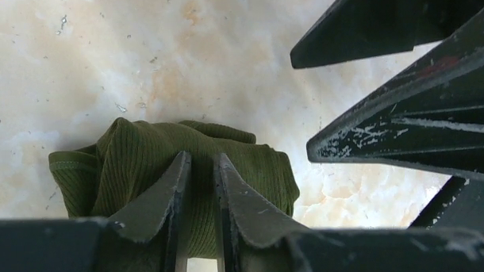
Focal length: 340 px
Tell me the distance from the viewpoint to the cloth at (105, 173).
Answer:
~14.0 centimeters
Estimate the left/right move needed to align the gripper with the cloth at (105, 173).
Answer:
left 3.9 centimeters
